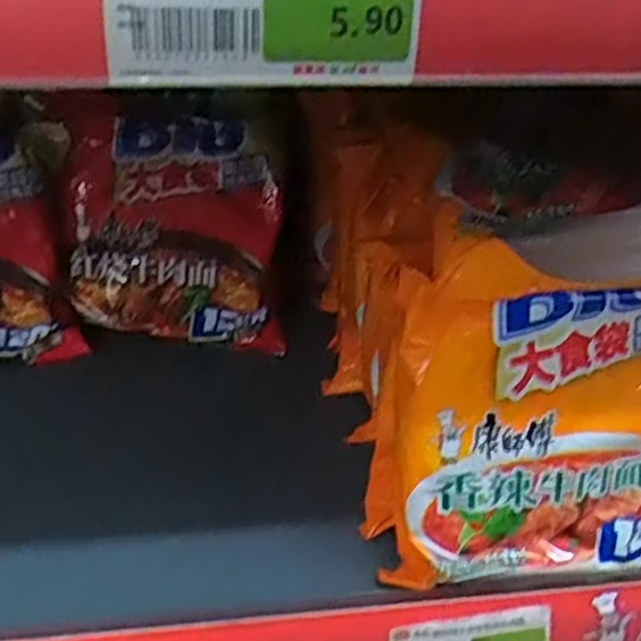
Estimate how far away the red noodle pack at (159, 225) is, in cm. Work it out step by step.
Opposite edges: (168, 108), (168, 337)
Real span ≈ 14.6 cm
Apparent span = 337 − 108 = 229 px
Focal length ≈ 810 px
Depth = focal length × real span / apparent span = 810 × 14.6 / 229 = 51.6 cm
